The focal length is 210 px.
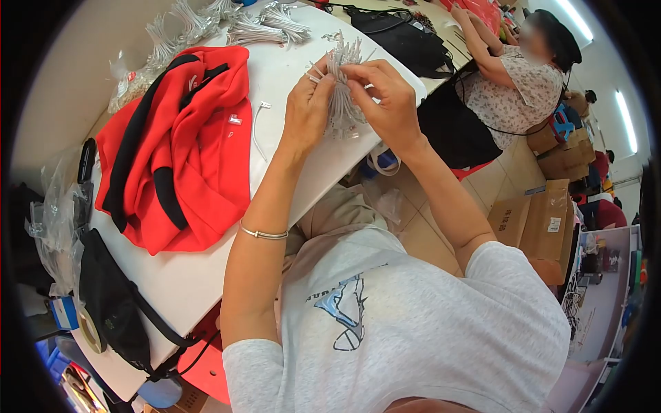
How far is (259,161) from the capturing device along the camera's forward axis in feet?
0.991

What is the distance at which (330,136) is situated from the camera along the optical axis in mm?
308

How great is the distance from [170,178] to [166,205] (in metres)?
0.042

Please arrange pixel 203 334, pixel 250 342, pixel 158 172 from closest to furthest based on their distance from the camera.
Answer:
pixel 250 342 < pixel 158 172 < pixel 203 334

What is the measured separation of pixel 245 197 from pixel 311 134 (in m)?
0.135

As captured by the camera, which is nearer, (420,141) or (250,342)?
(250,342)

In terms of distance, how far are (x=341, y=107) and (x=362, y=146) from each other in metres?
0.073

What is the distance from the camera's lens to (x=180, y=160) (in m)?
0.250

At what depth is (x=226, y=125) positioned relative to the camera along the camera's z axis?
287mm

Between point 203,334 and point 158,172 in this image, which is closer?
point 158,172

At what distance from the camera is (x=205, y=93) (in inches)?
9.05

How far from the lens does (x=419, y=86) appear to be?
369 millimetres

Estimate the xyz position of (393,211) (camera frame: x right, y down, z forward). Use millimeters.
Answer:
(331, 4, 1128)

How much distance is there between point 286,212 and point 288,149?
7.6cm

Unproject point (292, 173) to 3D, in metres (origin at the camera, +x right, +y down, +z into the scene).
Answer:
(-0.048, -0.044, 0.247)

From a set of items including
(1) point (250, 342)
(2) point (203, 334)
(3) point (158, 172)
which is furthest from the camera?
(2) point (203, 334)

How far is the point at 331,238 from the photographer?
1.694 ft

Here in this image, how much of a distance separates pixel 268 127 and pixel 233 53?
17.6cm

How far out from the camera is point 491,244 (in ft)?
0.790

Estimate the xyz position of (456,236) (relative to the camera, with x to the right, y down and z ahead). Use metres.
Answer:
(0.200, 0.043, 0.300)

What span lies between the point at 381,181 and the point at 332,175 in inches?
32.85

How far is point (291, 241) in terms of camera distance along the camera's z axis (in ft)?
1.868
